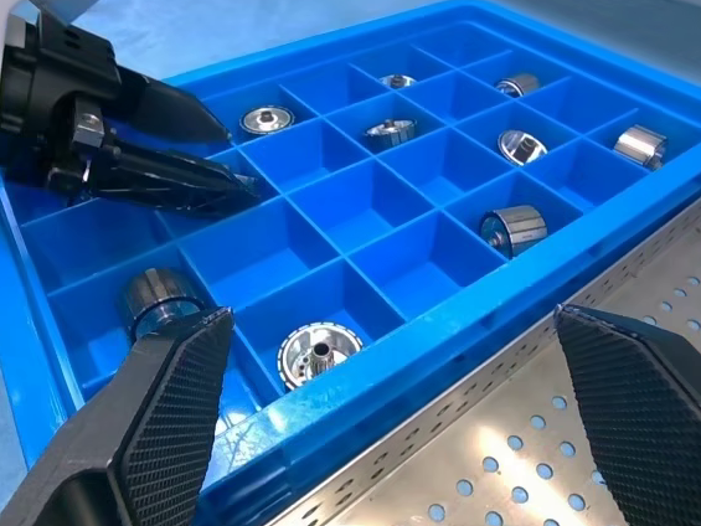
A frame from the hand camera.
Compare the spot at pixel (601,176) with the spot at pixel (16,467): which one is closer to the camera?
The spot at pixel (16,467), by the look of it.

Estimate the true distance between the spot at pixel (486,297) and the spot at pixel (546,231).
Around 8.4 cm, point to point.

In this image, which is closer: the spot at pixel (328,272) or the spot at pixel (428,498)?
Closer: the spot at pixel (428,498)

